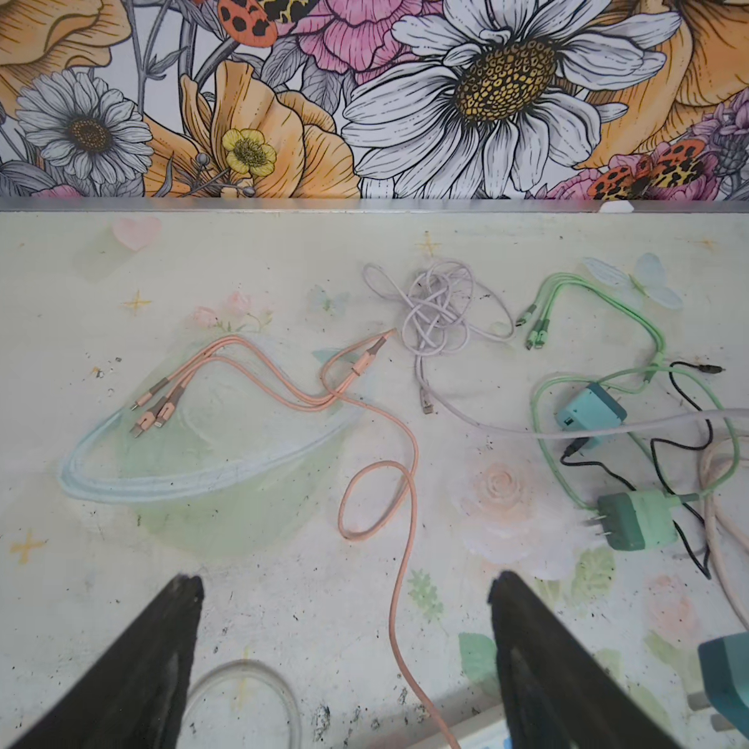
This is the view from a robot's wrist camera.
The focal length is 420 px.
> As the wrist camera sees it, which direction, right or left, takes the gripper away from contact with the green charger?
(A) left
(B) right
A
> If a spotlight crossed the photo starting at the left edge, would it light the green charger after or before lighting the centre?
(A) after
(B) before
A
